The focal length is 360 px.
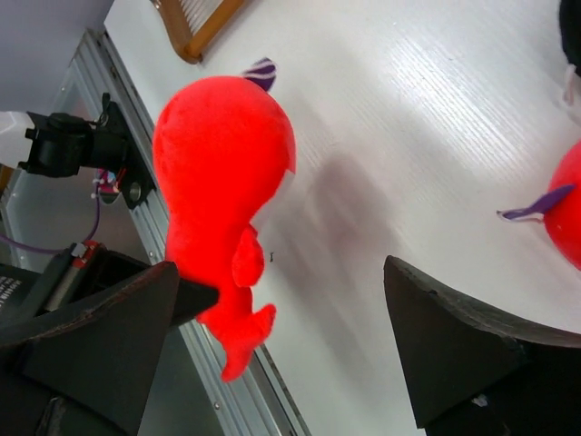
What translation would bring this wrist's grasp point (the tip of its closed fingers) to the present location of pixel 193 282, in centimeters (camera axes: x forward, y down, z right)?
(10.6, 2.4, -6.5)

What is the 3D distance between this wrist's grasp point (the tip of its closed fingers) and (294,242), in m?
0.253

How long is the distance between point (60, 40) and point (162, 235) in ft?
1.530

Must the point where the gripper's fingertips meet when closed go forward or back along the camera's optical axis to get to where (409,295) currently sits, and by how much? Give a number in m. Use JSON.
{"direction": "back", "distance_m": 0.033}

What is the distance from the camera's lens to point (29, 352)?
0.065 metres

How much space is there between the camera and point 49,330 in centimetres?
7.8

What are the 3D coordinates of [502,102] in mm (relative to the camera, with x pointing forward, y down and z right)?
(285, -95, 169)

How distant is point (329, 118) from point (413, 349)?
0.304 meters

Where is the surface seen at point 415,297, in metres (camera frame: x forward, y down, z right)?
(0.111, 0.024, 0.038)

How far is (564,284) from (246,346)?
0.235 metres

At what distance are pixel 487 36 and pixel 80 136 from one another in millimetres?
512

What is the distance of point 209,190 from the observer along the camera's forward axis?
0.240 m

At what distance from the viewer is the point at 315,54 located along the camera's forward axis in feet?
1.271

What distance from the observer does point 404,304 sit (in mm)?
122

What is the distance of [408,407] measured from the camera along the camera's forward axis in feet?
1.069

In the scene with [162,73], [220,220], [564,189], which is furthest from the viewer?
[162,73]

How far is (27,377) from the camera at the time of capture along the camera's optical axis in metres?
0.065

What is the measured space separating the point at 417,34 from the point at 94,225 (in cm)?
60.9

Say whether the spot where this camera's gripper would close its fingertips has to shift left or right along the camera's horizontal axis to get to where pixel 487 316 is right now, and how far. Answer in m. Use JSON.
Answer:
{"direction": "right", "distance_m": 0.051}

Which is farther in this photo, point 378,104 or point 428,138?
point 378,104

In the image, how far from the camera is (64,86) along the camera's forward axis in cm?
74.3

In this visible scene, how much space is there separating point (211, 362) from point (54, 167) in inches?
13.56

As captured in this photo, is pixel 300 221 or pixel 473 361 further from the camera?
pixel 300 221

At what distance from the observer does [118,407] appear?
0.098m

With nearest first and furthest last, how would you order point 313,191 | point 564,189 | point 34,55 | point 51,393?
point 51,393 → point 564,189 → point 313,191 → point 34,55

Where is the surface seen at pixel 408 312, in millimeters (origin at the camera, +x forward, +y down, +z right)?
(118, 30, 38)

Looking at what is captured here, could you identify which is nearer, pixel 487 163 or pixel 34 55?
pixel 487 163
